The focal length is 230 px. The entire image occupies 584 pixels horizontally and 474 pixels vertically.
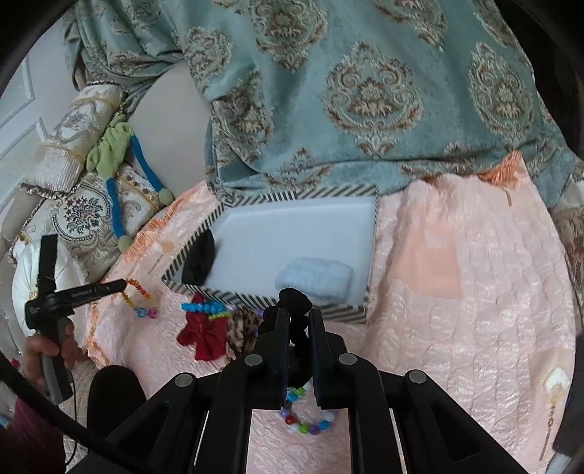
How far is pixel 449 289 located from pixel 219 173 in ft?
1.88

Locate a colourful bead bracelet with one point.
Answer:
[304, 427]

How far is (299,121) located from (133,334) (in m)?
0.55

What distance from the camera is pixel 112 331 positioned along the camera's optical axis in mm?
330

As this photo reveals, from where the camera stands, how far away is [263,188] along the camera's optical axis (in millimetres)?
521

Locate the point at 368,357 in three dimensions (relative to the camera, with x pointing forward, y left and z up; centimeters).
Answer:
(18.1, -6.7, -8.8)

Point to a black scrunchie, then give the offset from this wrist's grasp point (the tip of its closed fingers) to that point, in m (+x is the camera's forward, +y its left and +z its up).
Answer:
(294, 300), offset (-0.002, 0.001, 0.013)

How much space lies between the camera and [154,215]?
79.5cm

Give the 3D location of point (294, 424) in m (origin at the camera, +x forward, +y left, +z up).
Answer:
(0.164, 0.000, -0.150)

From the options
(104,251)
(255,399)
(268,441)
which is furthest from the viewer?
(104,251)

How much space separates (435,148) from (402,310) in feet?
1.11

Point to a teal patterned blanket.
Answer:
(365,91)

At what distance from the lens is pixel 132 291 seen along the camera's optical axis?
0.42 meters

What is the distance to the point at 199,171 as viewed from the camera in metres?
0.71

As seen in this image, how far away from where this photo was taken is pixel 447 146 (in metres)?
0.32

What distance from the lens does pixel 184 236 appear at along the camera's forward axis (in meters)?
0.51

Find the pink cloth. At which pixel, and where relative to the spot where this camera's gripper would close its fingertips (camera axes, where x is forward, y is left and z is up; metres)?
(456, 328), offset (0.048, -0.163, -0.034)

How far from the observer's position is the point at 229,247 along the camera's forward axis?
39.8 centimetres

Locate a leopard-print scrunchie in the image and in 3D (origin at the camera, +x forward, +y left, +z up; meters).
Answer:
[242,324], at (0.213, 0.051, -0.065)

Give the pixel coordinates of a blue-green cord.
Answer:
(115, 204)

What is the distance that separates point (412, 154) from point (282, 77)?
0.32 metres

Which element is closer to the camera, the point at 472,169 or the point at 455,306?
the point at 455,306

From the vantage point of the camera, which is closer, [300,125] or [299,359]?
[299,359]
